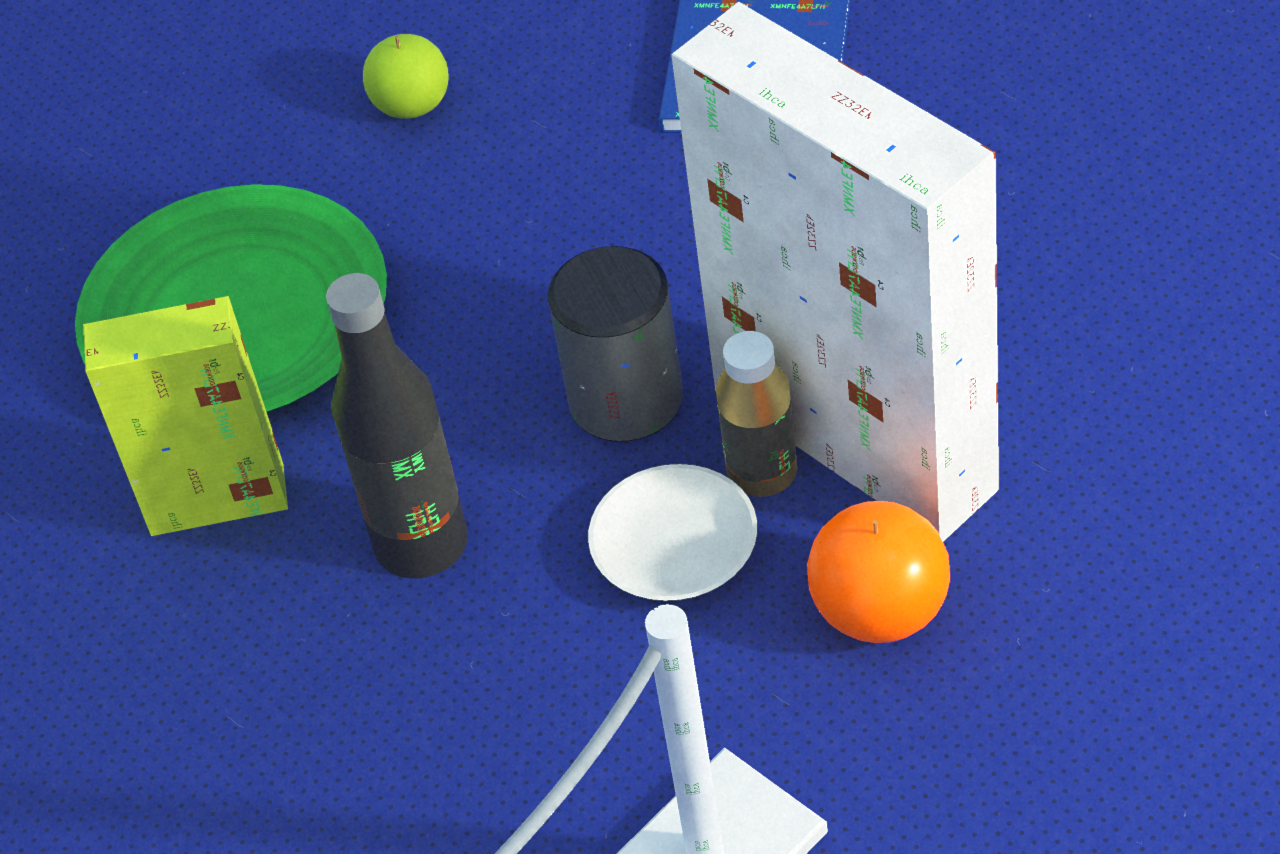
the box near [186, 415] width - 0.1 meters
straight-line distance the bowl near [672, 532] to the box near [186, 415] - 0.3 meters
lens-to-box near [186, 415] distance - 1.7 meters
